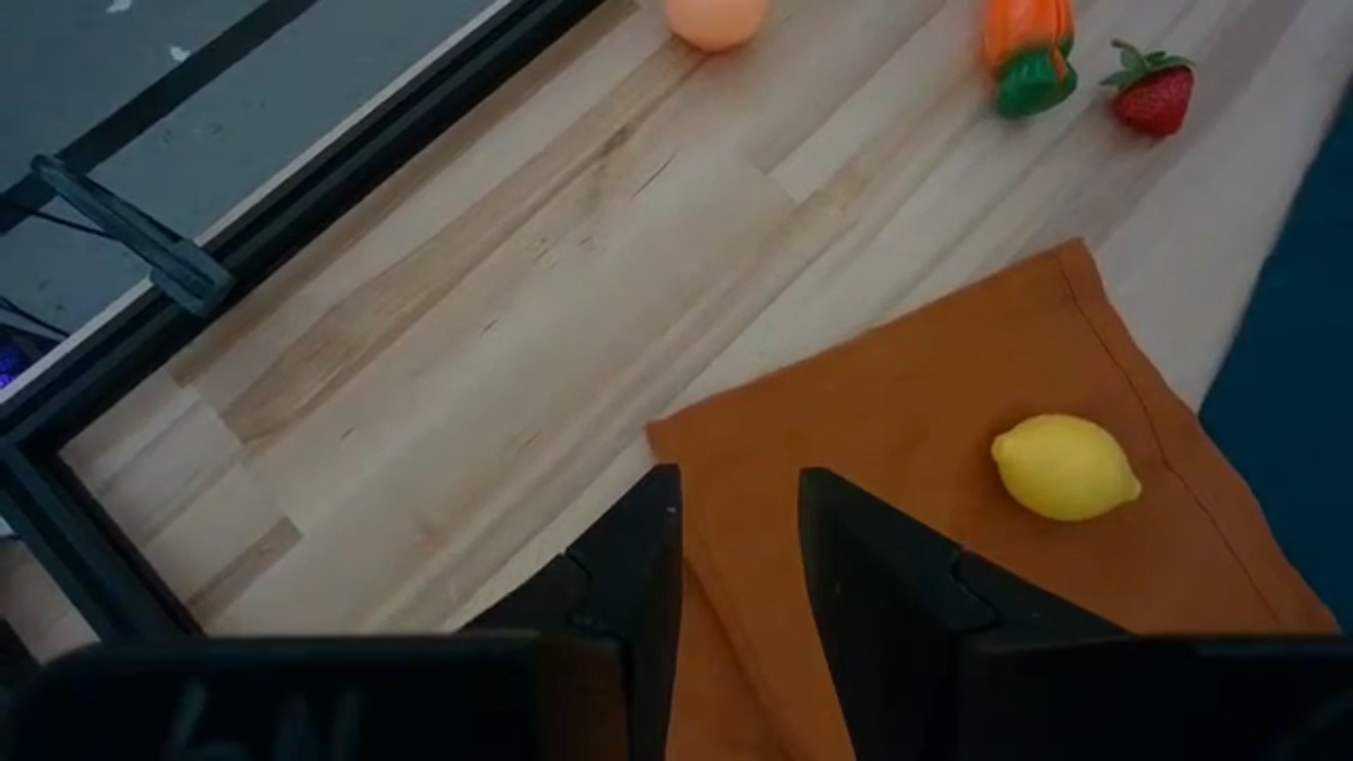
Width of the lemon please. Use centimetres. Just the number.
4.6
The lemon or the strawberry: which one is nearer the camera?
lemon
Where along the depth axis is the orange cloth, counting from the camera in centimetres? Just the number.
30.8
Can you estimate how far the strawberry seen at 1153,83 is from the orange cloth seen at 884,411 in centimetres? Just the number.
21.3
